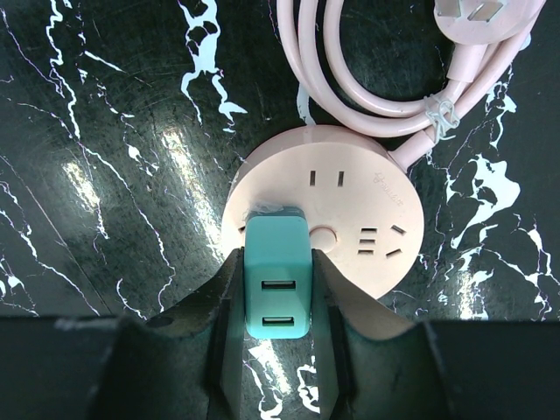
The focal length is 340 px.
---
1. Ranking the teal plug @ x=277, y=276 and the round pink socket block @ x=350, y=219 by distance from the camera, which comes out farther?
round pink socket block
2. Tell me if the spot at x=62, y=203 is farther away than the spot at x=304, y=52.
Yes
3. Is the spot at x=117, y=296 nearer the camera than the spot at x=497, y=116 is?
No
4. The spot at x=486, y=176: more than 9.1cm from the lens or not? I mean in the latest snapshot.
Yes
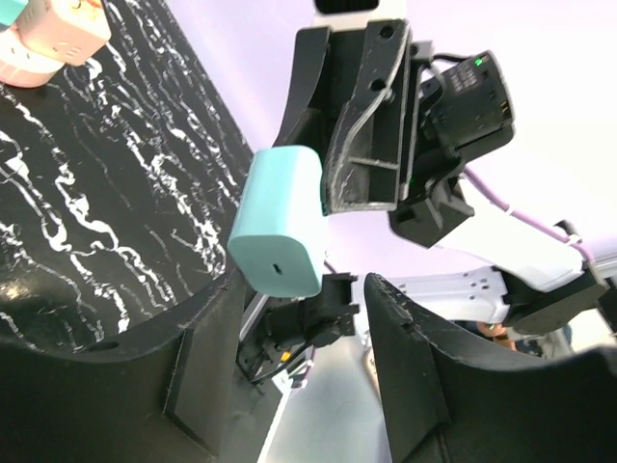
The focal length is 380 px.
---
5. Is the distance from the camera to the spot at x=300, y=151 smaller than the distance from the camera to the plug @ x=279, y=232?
No
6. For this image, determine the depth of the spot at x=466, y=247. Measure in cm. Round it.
38
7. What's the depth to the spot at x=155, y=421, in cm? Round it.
6
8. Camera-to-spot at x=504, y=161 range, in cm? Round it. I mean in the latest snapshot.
69
